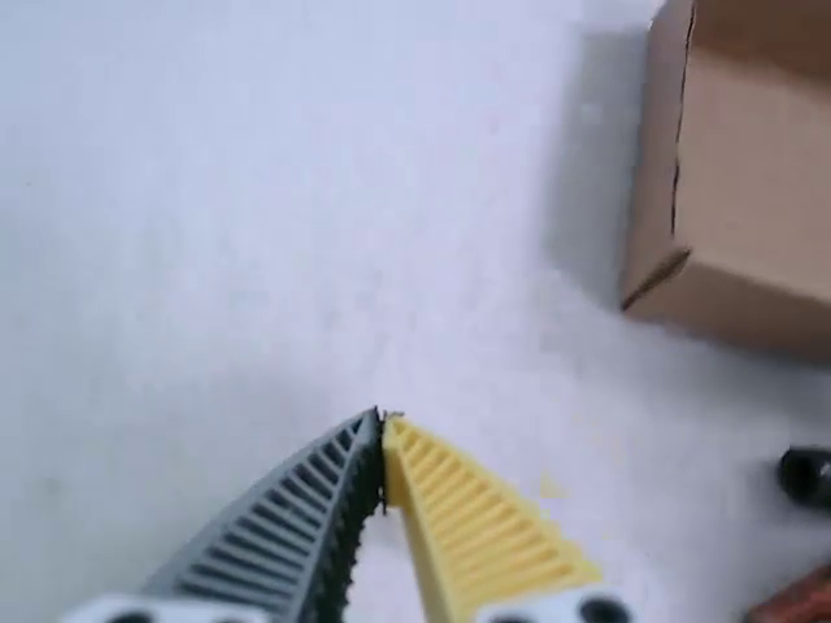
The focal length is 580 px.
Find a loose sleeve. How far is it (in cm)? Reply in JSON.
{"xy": [805, 474], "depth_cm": 17.2}
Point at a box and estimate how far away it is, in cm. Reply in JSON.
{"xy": [727, 170], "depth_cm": 22.2}
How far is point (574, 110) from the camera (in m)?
0.230
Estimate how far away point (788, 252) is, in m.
0.211
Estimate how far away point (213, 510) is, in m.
0.157
